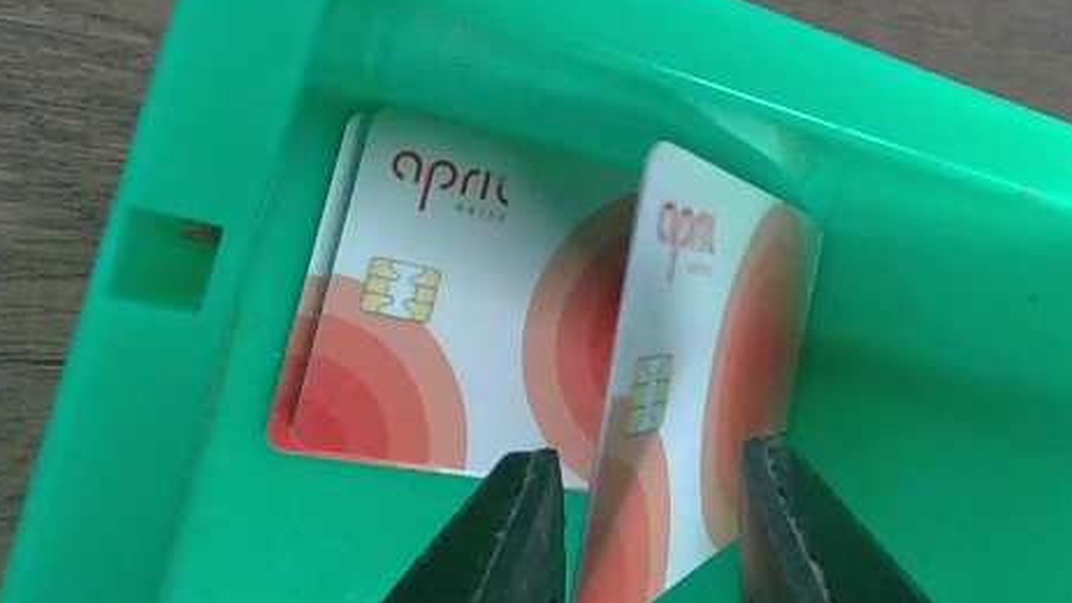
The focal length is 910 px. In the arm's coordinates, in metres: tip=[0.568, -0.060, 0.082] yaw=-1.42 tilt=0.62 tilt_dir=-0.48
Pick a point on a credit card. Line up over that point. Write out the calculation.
Credit card: pixel (704, 372)
Going straight down, the gripper lands at: (512, 401)
Offset right in the picture ≈ 0.017 m
Offset up in the picture ≈ 0.008 m
Picture right, in the arm's axes = (cos(yaw), sin(yaw)) = (cos(-1.42), sin(-1.42)) = (0.150, -0.989)
Picture up, in the arm's axes = (-sin(yaw), cos(yaw)) = (0.989, 0.150)
Move = offset right · picture right + offset up · picture up = 0.017 · (0.150, -0.989) + 0.008 · (0.989, 0.150) = (0.010, -0.016) m
Target = tip + move = (0.568, -0.060) + (0.010, -0.016) = (0.578, -0.076) m
Length of the move = √(0.010² + (-0.016)²) = 0.019 m
Already lined up (within 0.02 m)? 0.019 < 0.02, so yes
